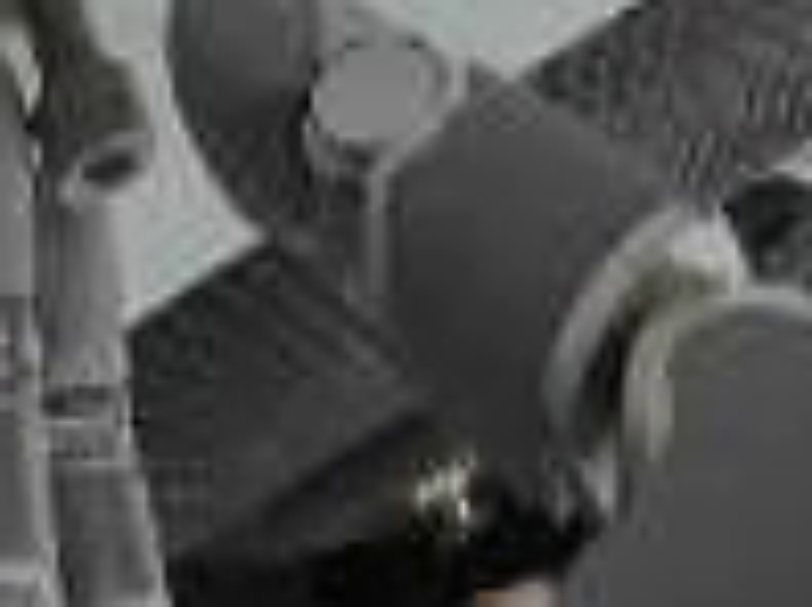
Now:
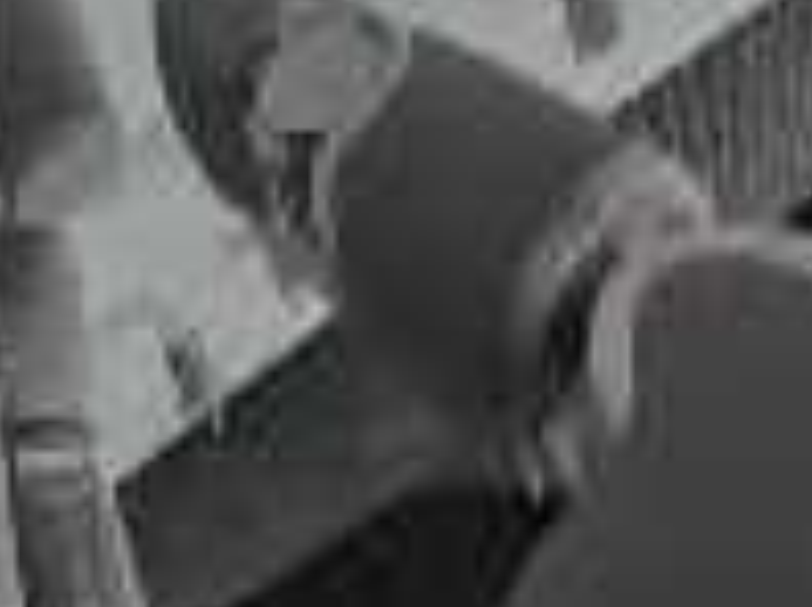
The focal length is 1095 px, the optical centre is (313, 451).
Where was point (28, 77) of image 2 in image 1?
moved
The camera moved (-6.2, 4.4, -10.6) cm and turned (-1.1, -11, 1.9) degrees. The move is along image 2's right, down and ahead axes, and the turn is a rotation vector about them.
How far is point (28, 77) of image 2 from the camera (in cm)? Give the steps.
In image 1: it moved, so can't triangulate
Depth ≈ 11.3 cm
